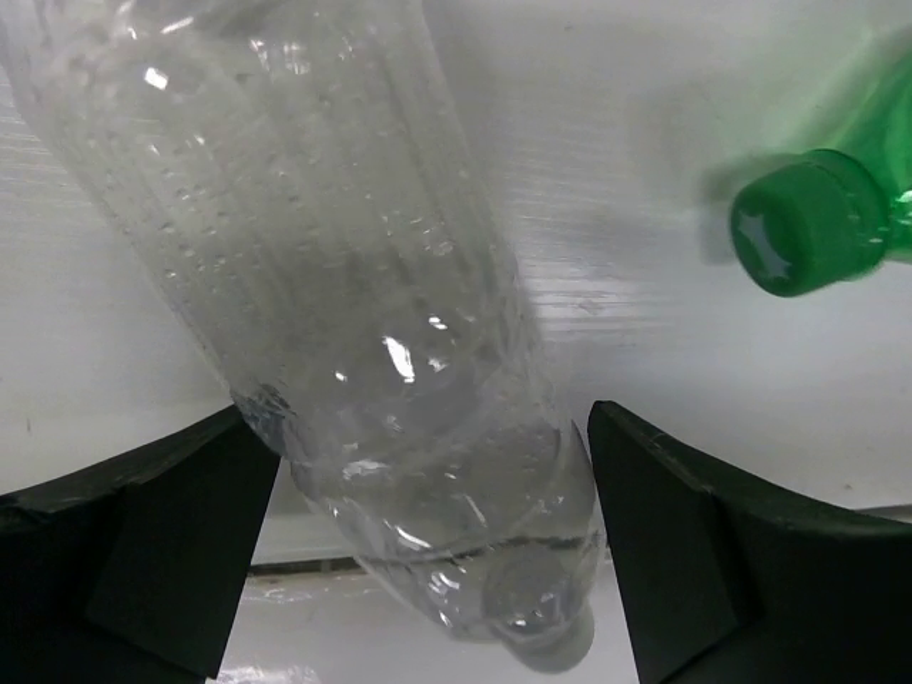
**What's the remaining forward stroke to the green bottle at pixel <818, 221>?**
1.6 centimetres

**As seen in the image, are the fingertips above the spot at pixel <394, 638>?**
Yes

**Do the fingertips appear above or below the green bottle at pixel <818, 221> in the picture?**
Below

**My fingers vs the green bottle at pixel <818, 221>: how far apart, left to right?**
Right by 8.5 centimetres

